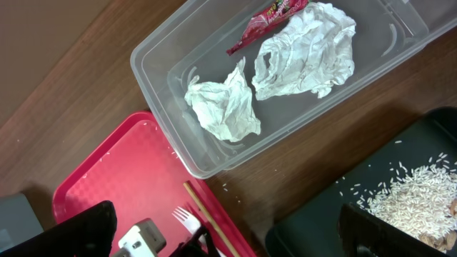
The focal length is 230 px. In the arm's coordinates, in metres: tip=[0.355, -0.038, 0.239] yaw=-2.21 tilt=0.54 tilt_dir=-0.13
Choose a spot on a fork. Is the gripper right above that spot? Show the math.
Fork: at (188, 220)
Spot straight below the gripper: (275, 159)
Offset right in the picture ≈ -0.137 m
Offset up in the picture ≈ -0.102 m
Picture right, in the arm's axes = (cos(yaw), sin(yaw)) = (cos(-2.21), sin(-2.21)) = (-0.597, -0.803)
Picture up, in the arm's axes = (-sin(yaw), cos(yaw)) = (0.803, -0.597)
Move = offset right × picture right + offset up × picture up = -0.137 × (-0.597, -0.803) + (-0.102) × (0.803, -0.597) = (0.000, 0.171) m
Goal = tip + move = (0.355, -0.038) + (0.000, 0.171) = (0.355, 0.133) m
Distance to move = √(0.000² + 0.171²) = 0.171 m
Lined up (within 0.02 m)? 0.171 ≥ 0.02, so no
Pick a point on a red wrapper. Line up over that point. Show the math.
Red wrapper: at (267, 18)
Spot straight below the gripper: (275, 159)
Offset right in the picture ≈ -0.009 m
Offset up in the picture ≈ 0.193 m
Picture right, in the arm's axes = (cos(yaw), sin(yaw)) = (cos(-2.21), sin(-2.21)) = (-0.597, -0.803)
Picture up, in the arm's axes = (-sin(yaw), cos(yaw)) = (0.803, -0.597)
Move = offset right × picture right + offset up × picture up = -0.009 × (-0.597, -0.803) + 0.193 × (0.803, -0.597) = (0.160, -0.108) m
Goal = tip + move = (0.355, -0.038) + (0.160, -0.108) = (0.515, -0.146) m
Distance to move = √(0.160² + (-0.108)²) = 0.193 m
Lined up before moving (within 0.02 m)? 0.193 ≥ 0.02, so no
